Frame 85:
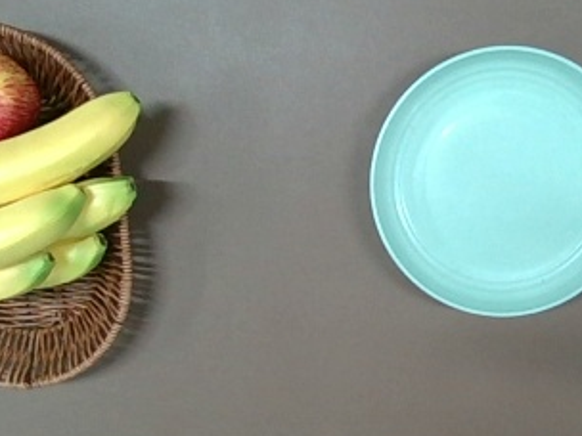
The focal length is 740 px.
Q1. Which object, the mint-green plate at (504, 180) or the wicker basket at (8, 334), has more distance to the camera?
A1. the wicker basket

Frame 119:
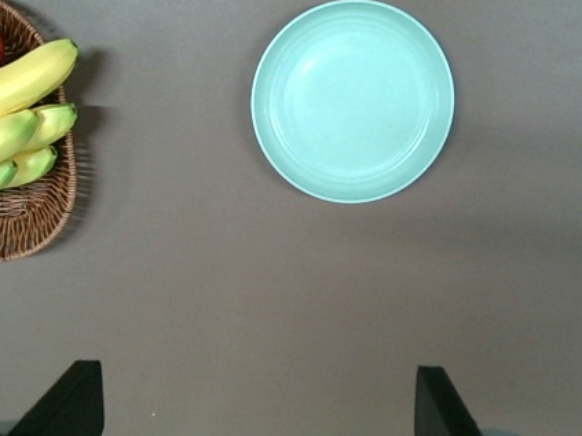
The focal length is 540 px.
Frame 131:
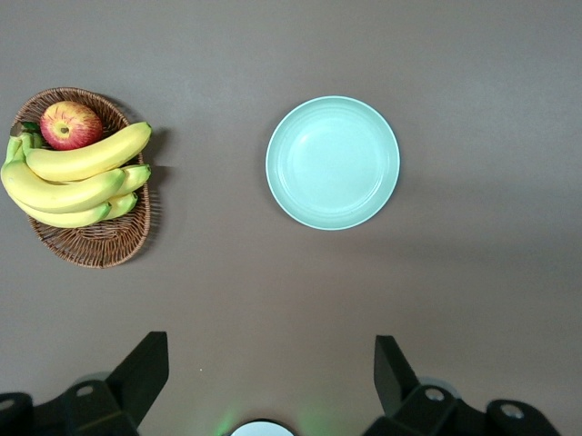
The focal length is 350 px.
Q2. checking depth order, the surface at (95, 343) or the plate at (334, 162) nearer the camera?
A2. the plate at (334, 162)

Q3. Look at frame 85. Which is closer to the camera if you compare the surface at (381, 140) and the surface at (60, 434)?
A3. the surface at (381, 140)

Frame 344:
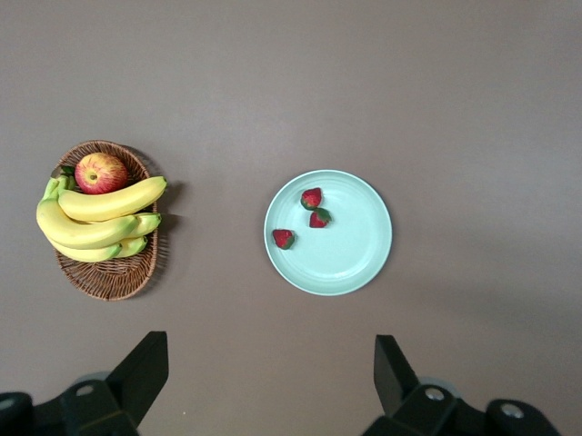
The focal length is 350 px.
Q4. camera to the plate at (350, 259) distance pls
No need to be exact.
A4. 23 inches

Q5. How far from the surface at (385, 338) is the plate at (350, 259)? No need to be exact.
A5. 17 inches

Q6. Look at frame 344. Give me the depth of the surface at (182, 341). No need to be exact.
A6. 26 inches

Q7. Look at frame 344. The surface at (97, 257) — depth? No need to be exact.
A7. 22 inches

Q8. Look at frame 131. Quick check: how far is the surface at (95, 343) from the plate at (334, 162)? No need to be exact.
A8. 22 inches

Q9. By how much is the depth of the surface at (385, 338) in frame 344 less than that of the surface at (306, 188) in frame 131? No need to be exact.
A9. 16 inches

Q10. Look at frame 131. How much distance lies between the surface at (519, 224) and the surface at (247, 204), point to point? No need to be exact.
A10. 17 inches

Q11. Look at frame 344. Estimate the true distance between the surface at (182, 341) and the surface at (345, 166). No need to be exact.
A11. 17 inches

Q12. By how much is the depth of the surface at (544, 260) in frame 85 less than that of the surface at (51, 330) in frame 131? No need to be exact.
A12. 4 inches

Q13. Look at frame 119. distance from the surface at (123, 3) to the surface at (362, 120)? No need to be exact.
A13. 11 inches

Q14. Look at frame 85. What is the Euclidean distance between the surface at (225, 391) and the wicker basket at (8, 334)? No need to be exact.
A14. 7 inches

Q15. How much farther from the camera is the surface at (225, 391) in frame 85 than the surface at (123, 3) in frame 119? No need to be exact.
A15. 4 inches

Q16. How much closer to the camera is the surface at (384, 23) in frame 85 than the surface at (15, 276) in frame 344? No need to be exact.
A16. 5 inches

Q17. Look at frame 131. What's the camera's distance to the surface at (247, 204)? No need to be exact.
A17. 23 inches

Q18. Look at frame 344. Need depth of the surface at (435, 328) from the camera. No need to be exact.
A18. 22 inches

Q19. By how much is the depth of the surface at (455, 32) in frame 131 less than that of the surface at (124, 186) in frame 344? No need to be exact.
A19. 3 inches

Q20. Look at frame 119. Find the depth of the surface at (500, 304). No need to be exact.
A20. 24 inches

